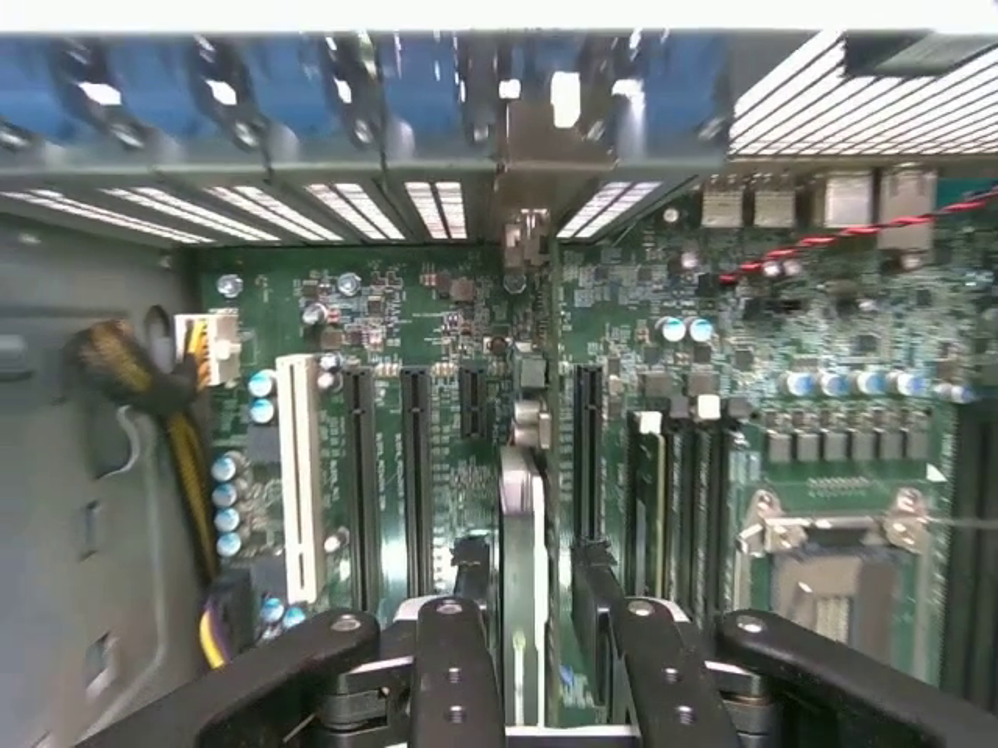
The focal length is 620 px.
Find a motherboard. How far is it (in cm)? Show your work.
Location: (733, 424)
Edge pixels: (217, 509), (956, 418)
Span in pixels = √((956 - 217)² + (509 - 418)²) = 745 px
True span ≈ 27.6 cm
Distance = focal length · true span / span in pixels = 620 · 27.6 / 745 = 23.0 cm
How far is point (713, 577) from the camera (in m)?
0.230
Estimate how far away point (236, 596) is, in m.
0.214
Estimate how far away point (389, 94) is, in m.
0.097
